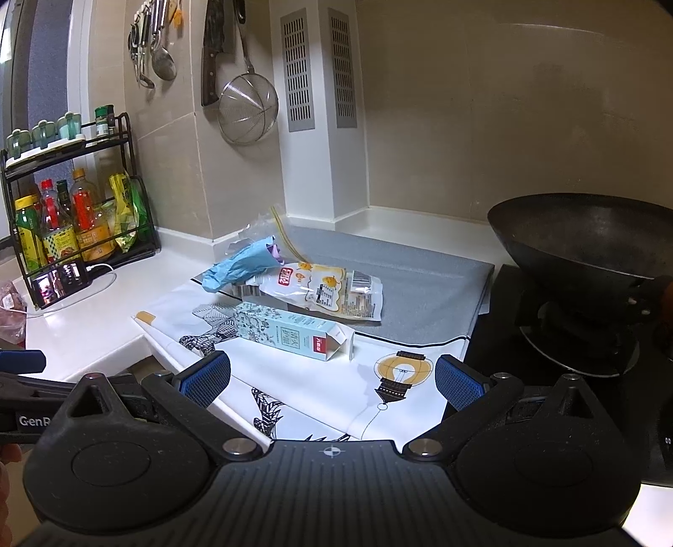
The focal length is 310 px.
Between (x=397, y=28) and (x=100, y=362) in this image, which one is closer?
(x=100, y=362)

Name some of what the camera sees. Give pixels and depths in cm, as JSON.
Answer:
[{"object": "dark wok", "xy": [589, 239], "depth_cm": 38.3}, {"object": "printed mat", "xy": [336, 391], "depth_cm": 30.3}]

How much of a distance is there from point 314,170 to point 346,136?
0.110 metres

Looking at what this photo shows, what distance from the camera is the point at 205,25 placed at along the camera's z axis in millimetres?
443

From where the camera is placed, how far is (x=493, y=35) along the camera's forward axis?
0.442 meters

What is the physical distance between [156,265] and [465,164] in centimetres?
76.7

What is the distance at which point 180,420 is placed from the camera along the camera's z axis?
0.205 ft

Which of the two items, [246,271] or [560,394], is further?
[246,271]

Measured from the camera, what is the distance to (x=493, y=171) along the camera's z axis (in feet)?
1.904

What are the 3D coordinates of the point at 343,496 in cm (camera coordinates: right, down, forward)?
(0.2, 3.6, 4.4)

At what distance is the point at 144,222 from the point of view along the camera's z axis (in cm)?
74.8

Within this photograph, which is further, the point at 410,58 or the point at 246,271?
the point at 410,58

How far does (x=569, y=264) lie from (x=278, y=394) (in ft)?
0.979

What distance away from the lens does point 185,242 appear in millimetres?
699

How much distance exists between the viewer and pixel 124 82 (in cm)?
68.1

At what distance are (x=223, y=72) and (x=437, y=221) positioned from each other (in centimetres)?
58.0

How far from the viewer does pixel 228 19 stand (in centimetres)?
47.2

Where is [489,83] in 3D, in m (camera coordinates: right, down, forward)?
(0.325, -0.409, 0.500)
